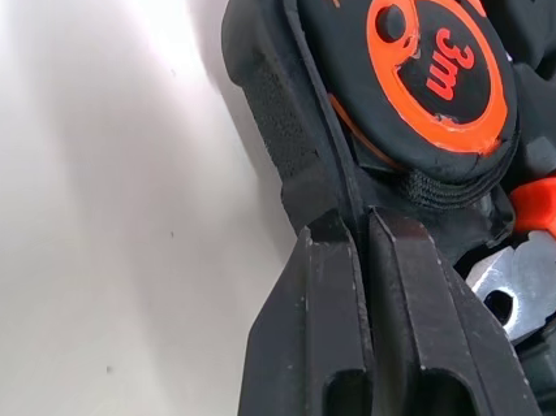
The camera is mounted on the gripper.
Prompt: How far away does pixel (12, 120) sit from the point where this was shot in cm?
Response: 11.2

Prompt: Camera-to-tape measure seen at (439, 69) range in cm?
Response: 11.0

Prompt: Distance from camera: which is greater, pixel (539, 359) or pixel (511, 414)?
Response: pixel (539, 359)

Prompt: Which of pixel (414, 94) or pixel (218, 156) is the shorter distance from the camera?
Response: pixel (414, 94)

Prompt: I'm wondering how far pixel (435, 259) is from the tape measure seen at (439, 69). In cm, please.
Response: 5.3

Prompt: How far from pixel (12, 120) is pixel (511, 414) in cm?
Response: 10.8

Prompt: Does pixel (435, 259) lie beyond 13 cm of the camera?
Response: no

